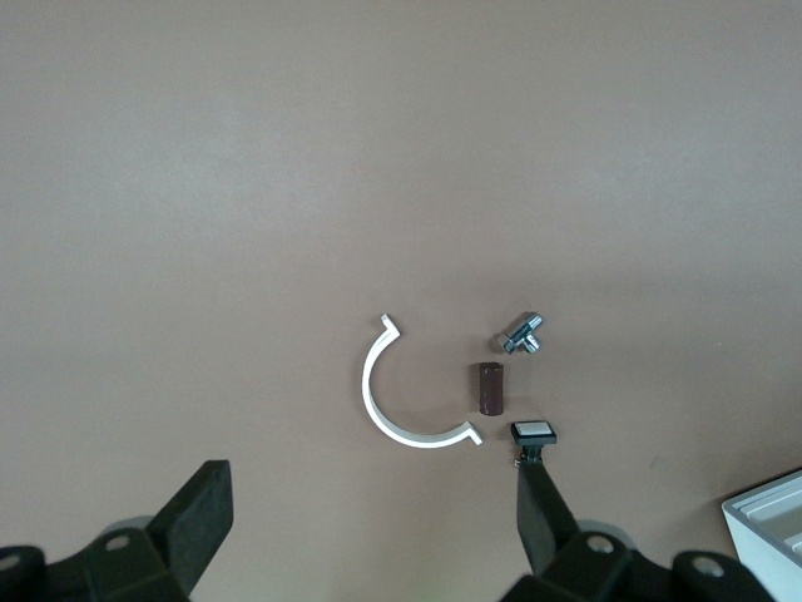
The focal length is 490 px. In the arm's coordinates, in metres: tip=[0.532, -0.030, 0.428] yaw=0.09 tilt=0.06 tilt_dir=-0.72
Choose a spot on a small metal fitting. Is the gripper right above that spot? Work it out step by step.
Small metal fitting: at (519, 335)
Going straight down, the gripper lands at: (382, 311)
Error right in the image ≈ 0.165 m
Error up in the image ≈ -0.031 m
Image right, in the arm's axes = (cos(yaw), sin(yaw)) = (cos(0.09), sin(0.09)) = (0.996, 0.090)
Image up, in the arm's axes = (-sin(yaw), cos(yaw)) = (-0.090, 0.996)
Move = error right · image right + error up · image up = 0.165 · (0.996, 0.090) + (-0.031) · (-0.090, 0.996) = (0.167, -0.016) m
Target = tip + move = (0.532, -0.030) + (0.167, -0.016) = (0.699, -0.046) m
Length of the move = √(0.167² + (-0.016)²) = 0.168 m
Lined up (within 0.02 m)? 0.168 ≥ 0.02, so no
